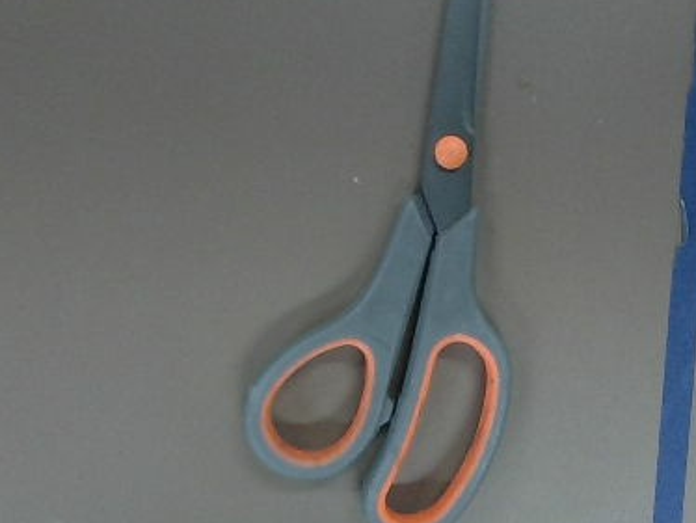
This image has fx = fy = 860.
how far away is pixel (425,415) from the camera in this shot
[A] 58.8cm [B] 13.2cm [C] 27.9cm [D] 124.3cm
[C]
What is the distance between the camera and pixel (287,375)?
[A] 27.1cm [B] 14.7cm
[A]
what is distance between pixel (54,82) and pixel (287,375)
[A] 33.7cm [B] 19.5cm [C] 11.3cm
[C]
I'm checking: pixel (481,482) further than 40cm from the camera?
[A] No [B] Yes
[A]
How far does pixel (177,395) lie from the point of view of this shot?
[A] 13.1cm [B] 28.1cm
[B]
